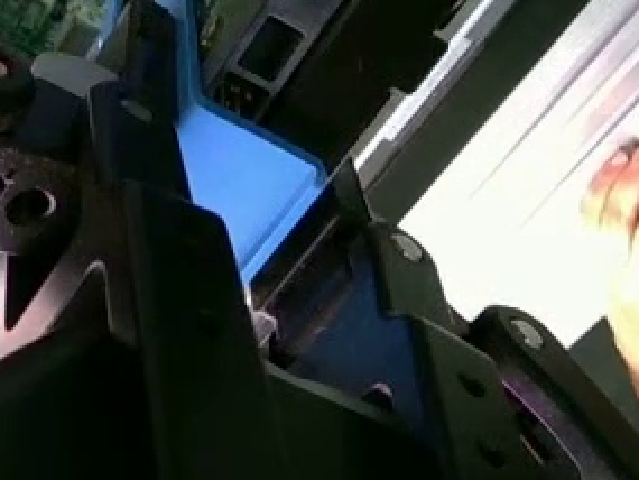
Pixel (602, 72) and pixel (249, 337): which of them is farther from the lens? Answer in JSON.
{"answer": "pixel (602, 72)"}
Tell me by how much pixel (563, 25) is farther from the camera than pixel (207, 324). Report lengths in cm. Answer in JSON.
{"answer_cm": 21.4}
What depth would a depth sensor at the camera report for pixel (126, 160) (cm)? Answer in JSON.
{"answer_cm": 10.3}
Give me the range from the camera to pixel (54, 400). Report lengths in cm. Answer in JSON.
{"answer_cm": 7.6}
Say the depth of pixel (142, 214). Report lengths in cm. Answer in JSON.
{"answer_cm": 9.2}
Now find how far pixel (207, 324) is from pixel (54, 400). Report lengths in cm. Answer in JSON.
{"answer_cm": 1.6}
